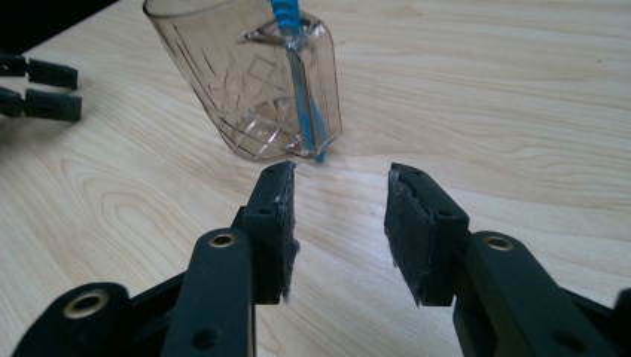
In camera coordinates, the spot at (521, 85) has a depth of 21.1 cm.
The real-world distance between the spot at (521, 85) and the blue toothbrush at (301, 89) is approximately 15.6 cm.
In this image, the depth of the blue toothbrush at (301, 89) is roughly 15.3 cm.
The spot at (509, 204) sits 16.0 cm from the camera.
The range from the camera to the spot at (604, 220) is 14.5 cm.
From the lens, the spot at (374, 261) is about 15.5 cm away.
